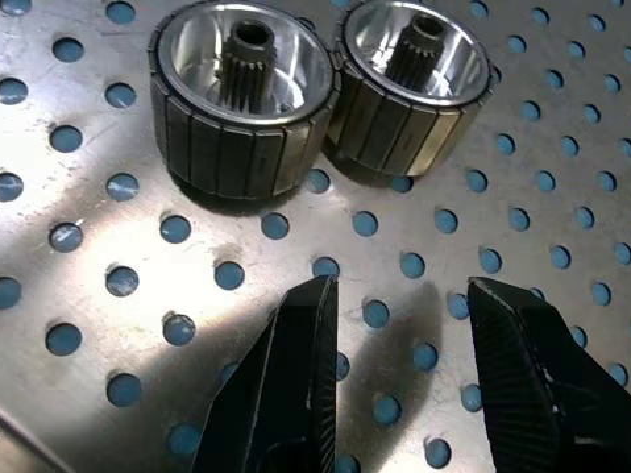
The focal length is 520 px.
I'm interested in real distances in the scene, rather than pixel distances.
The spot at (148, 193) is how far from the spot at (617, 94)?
approx. 0.144m
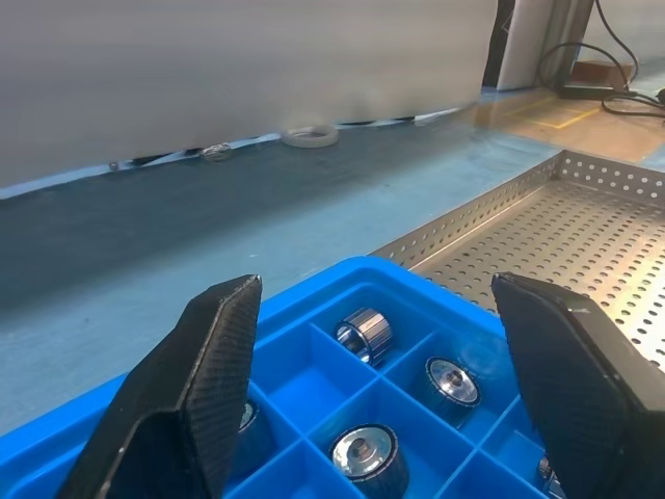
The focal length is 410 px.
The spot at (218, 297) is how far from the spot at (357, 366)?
approx. 0.152m
